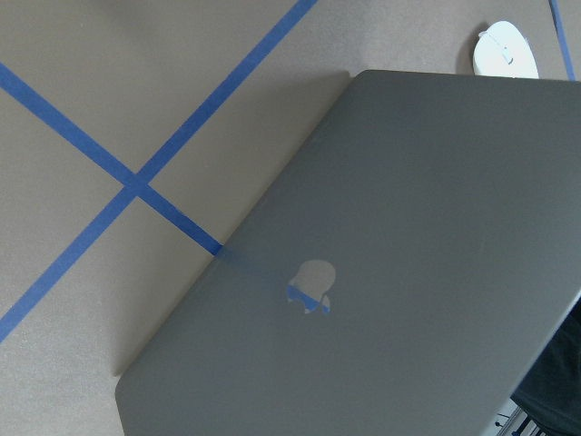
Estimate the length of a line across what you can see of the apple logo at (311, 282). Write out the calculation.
Physical size ≈ 3.2 cm
Opposite edges: (306, 313), (315, 260)
Apparent size = √((315 - 306)² + (313 - 260)²) = 54 px
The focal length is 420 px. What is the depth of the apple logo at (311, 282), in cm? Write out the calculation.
Distance = focal length · physical size / apparent size = 420 · 3.2 / 54 = 24.9 cm
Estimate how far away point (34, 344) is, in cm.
27.1
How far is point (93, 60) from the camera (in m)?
0.238
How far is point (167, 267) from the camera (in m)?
0.301
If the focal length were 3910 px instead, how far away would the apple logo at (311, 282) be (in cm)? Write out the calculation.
Distance = focal length · physical size / apparent size = 3910 · 3.2 / 54 = 231.7 cm
